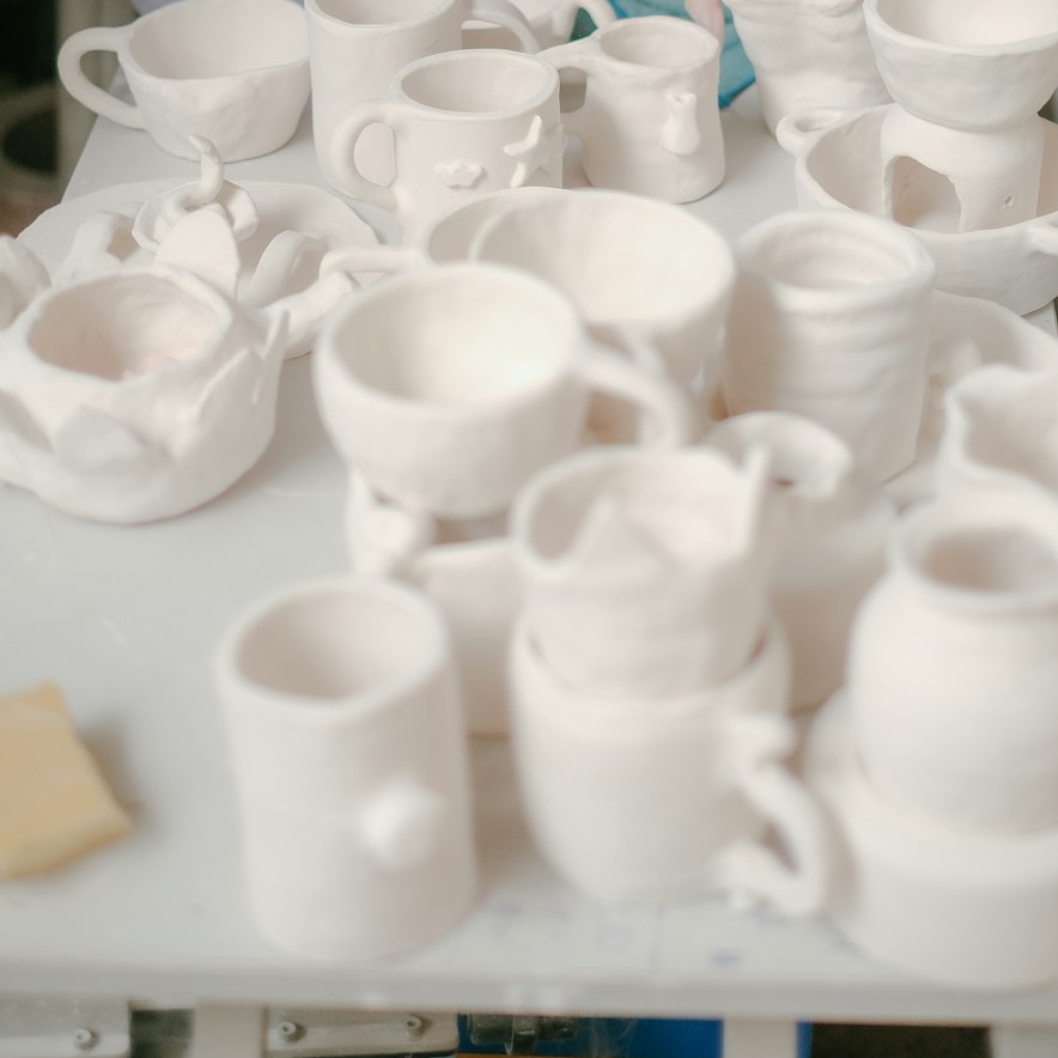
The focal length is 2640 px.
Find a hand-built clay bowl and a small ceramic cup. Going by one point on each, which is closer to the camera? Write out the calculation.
Hand-built clay bowl: at (978, 253), depth ≈ 120.9 cm
Small ceramic cup: at (470, 387), depth ≈ 100.4 cm
Compare the depths: 100.4 < 120.9
Closer to the camera: small ceramic cup
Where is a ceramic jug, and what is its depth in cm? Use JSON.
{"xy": [995, 662], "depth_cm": 88.6}
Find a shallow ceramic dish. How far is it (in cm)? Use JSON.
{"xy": [251, 247], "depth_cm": 130.3}
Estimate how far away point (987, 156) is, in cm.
123.7
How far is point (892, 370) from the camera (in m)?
1.047
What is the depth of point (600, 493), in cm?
93.8
